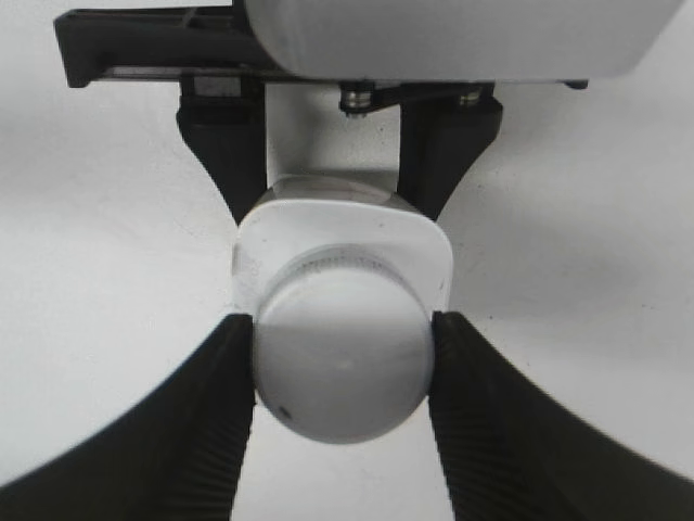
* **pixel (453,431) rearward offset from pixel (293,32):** 0.02 m
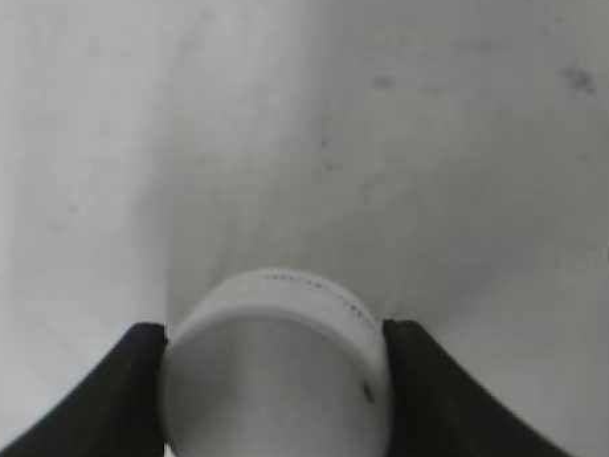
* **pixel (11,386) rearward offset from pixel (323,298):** 0.03 m
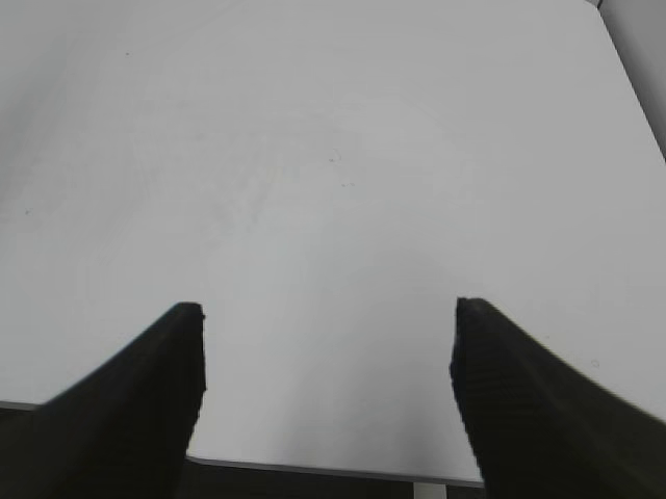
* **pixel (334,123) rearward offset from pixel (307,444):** 0.16 m
